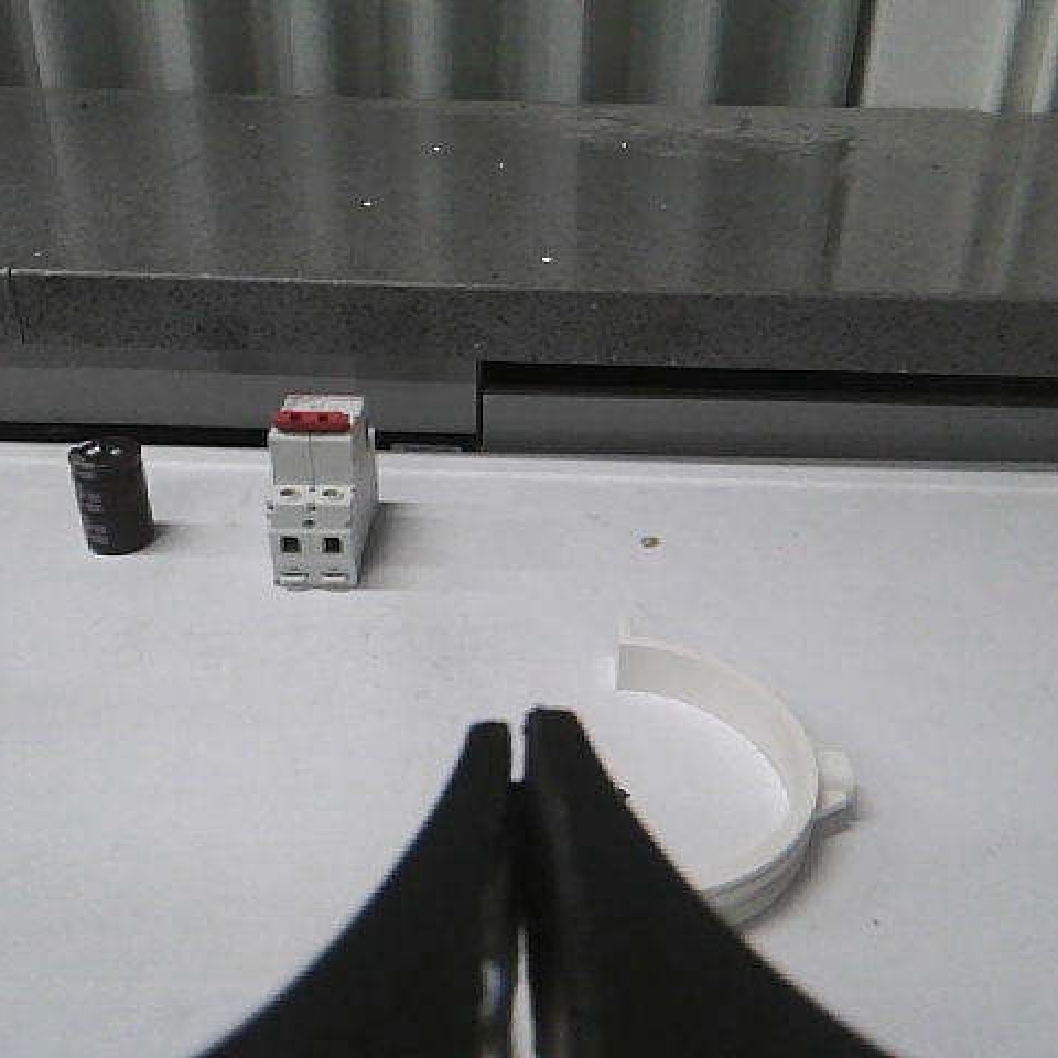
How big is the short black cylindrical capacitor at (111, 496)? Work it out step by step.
Real size ≈ 5.3 cm
Endpoints: (101, 437), (121, 554)
Size in the image = √((121 − 101)² + (554 − 437)²) = 119 px
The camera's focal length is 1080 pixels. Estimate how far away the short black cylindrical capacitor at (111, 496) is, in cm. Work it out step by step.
Depth = focal length × real size / size in the image = 1080 × 5.3 / 119 = 48.1 cm
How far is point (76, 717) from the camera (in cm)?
39.3
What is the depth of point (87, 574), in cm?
47.8
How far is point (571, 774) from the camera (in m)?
0.098
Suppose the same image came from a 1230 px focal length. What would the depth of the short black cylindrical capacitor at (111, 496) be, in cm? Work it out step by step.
Depth = focal length × real size / size in the image = 1230 × 5.3 / 119 = 54.8 cm
